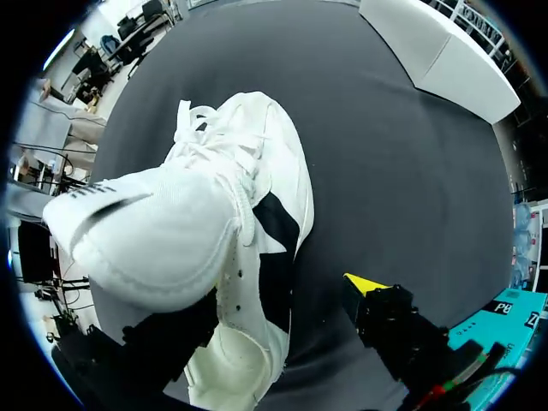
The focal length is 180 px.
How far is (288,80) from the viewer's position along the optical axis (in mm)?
200

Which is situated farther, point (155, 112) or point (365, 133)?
point (155, 112)

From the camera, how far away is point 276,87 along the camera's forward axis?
0.654ft

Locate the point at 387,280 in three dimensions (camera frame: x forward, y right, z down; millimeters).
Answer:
(162, 109, 75)

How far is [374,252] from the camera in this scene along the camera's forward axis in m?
0.167

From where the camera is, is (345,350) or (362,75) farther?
(362,75)

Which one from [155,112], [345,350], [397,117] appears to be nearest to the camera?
[345,350]

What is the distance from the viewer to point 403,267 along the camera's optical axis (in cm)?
16.2

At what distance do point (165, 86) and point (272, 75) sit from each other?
8.49 inches

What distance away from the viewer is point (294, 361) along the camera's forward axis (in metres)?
0.156

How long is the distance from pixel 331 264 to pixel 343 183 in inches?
3.26

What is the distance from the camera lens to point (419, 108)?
0.185 meters

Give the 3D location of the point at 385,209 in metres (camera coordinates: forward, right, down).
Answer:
(0.172, 0.106, -0.001)

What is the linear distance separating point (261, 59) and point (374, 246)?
1.024 ft

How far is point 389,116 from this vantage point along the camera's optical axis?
18.5cm

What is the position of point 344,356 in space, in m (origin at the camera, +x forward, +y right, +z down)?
(0.153, 0.068, 0.173)

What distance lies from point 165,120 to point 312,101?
22.2 centimetres

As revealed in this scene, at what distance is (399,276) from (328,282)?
83 millimetres

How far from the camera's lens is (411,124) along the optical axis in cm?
18.2

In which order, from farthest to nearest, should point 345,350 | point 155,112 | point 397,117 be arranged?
point 155,112 > point 397,117 > point 345,350

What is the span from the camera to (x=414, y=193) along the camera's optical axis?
172 millimetres

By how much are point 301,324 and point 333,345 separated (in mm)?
49
